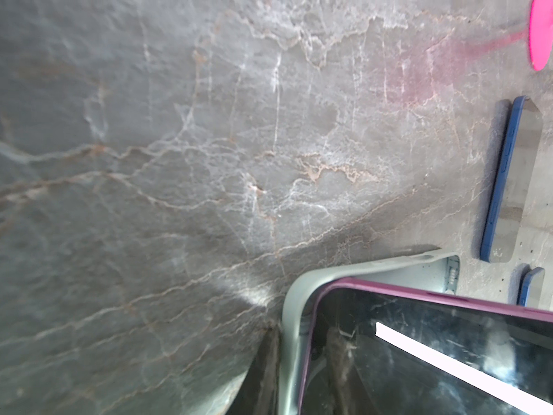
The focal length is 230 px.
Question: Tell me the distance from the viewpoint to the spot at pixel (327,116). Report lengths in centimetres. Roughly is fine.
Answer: 10 centimetres

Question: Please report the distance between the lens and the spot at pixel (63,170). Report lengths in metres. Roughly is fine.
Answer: 0.06 metres

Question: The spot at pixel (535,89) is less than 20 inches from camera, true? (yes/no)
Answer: yes

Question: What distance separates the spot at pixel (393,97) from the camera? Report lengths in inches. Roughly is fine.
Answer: 5 inches

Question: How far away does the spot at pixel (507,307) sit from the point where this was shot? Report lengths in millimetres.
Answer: 84 millimetres

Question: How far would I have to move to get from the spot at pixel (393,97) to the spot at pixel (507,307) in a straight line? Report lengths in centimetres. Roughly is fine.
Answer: 10 centimetres

